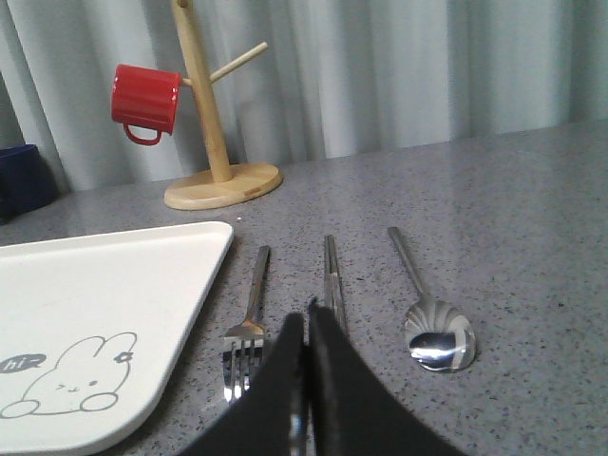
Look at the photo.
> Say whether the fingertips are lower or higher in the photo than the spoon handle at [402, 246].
Lower.
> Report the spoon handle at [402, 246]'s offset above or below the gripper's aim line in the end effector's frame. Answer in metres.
0.082 metres down.
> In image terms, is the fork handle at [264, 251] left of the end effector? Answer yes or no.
Yes.
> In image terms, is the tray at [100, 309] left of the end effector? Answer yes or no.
Yes.
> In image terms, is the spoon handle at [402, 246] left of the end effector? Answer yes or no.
No.
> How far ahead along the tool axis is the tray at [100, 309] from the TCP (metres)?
0.207 metres.
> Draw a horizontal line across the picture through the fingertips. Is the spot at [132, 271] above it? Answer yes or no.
Yes.
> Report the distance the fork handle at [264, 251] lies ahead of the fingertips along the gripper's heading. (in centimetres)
27.0 centimetres.
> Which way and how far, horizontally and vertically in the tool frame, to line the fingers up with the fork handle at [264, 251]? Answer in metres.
0.037 metres left, 0.099 metres down.
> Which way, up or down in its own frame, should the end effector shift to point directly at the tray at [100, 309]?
Down.
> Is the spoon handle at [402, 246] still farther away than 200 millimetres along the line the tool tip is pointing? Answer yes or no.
Yes.
